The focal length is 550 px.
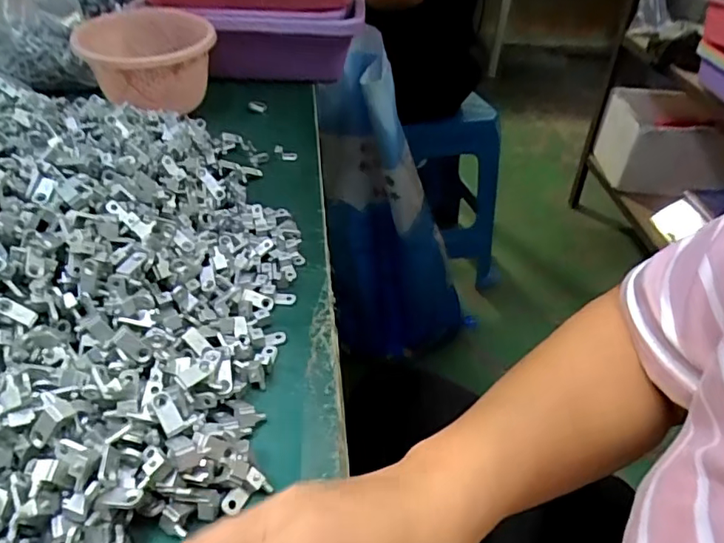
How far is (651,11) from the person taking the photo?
1.298 metres

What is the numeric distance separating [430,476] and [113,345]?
19.2cm

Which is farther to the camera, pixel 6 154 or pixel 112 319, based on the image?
pixel 6 154

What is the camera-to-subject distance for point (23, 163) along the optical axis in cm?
38.9

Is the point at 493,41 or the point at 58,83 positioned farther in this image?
the point at 493,41

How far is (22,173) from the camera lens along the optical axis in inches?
14.94

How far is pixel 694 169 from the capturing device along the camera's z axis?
55.39 inches

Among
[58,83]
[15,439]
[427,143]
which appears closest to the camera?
[15,439]

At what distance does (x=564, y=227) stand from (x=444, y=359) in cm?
56.5

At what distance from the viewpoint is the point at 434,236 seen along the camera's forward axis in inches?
43.43

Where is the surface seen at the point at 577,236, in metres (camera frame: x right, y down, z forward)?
(0.607, -0.099, 1.542)

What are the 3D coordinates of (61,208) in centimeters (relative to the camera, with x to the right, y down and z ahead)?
(-20.3, -4.2, 37.4)

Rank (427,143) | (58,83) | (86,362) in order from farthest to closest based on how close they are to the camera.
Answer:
(427,143)
(58,83)
(86,362)

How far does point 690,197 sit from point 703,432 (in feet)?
4.179

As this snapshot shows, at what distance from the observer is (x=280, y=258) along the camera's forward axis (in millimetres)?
441

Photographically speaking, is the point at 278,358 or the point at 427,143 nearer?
the point at 278,358

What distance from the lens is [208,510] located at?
0.275m

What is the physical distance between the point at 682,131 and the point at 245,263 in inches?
51.51

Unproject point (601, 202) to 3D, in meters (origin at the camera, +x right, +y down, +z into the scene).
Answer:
(0.739, -0.213, 1.688)

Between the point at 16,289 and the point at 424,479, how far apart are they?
276mm

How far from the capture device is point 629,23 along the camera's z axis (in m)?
1.291

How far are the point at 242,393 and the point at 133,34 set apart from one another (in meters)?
0.524

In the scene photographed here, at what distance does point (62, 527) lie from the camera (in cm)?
25.6
